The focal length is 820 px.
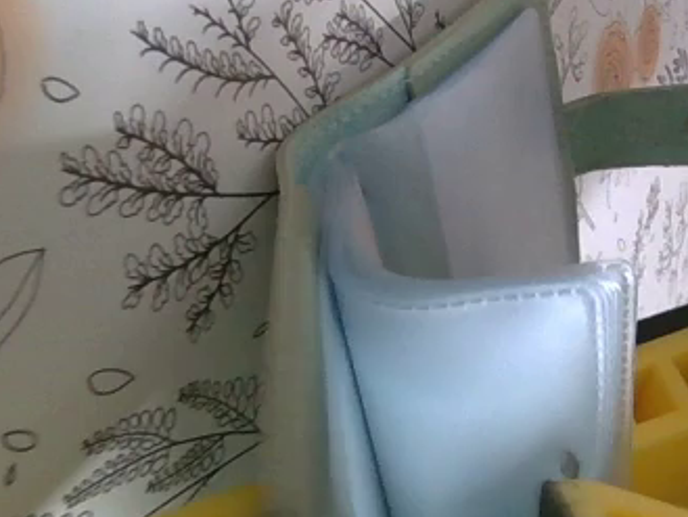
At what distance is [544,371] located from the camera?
10.1cm

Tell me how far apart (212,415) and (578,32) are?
15.8cm

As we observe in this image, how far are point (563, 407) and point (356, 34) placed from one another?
7.2 cm

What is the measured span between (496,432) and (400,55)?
77 millimetres

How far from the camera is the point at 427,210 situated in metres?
0.134

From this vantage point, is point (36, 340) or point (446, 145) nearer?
point (36, 340)

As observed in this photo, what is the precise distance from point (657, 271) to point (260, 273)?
25.1 centimetres

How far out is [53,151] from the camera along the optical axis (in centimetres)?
9.5

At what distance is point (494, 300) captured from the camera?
0.317 feet

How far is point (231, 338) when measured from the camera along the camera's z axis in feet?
0.408

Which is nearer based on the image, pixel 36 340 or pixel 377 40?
pixel 36 340

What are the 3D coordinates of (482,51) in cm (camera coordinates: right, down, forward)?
(2.7, -4.1, 15.7)

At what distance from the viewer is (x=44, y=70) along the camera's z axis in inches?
3.64

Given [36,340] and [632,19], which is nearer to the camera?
[36,340]

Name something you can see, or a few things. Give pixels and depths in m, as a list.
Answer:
- card holder [448, 197]: 0.137 m

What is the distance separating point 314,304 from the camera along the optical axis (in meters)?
0.102

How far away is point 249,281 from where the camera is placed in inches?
4.96

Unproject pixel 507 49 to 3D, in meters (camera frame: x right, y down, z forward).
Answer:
(0.033, -0.042, 0.159)
